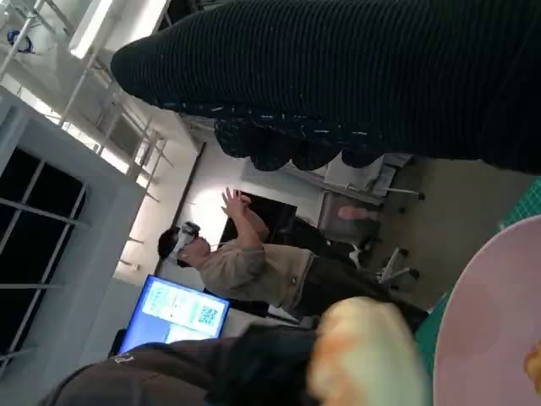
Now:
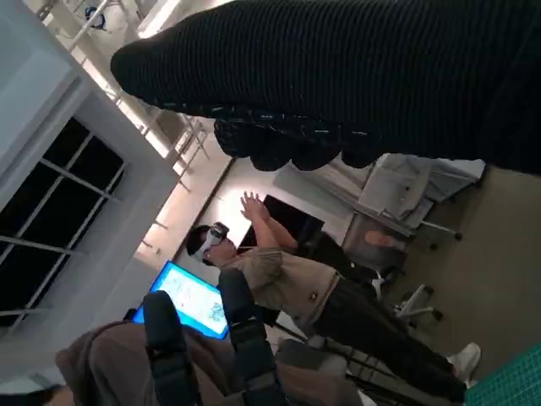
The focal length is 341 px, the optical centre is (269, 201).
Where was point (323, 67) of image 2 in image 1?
on the gripper
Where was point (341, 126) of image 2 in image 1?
on the gripper
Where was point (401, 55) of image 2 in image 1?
on the gripper
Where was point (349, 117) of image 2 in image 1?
on the gripper
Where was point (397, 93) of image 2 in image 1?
on the gripper
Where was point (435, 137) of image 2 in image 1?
on the gripper
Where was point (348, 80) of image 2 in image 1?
on the gripper
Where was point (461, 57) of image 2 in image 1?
on the gripper
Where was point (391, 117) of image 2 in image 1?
on the gripper
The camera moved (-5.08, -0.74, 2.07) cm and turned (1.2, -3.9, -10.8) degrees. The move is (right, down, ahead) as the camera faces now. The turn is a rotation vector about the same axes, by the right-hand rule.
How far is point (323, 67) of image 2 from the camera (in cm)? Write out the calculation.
Same point in image 1: it moves with the camera, so can't triangulate
Depth by eye ≈ 7.2 cm
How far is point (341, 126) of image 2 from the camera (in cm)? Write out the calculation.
Same point in image 1: it moves with the camera, so can't triangulate
Depth by eye ≈ 7.6 cm
